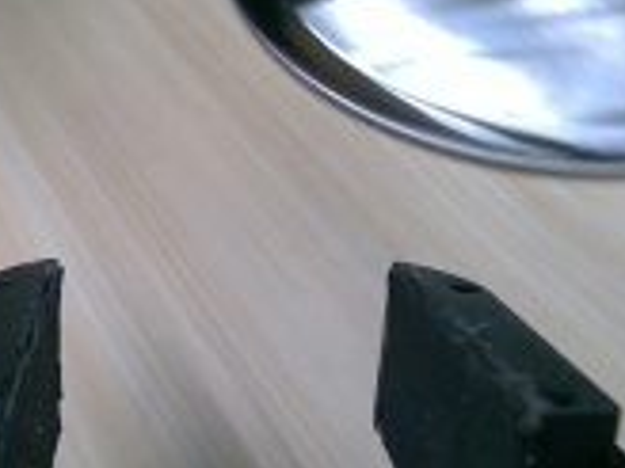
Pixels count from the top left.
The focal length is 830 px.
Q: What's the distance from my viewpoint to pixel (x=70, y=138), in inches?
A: I'd estimate 6.5 inches.
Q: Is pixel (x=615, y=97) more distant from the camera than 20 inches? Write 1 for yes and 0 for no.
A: 0
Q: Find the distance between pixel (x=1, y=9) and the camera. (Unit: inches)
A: I'd say 7.3 inches.
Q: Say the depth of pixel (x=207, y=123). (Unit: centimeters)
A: 17.0 centimeters.
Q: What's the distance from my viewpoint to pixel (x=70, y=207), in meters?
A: Close to 0.156 meters.
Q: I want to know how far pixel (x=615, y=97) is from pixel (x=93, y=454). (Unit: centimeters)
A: That's roughly 12.2 centimeters.
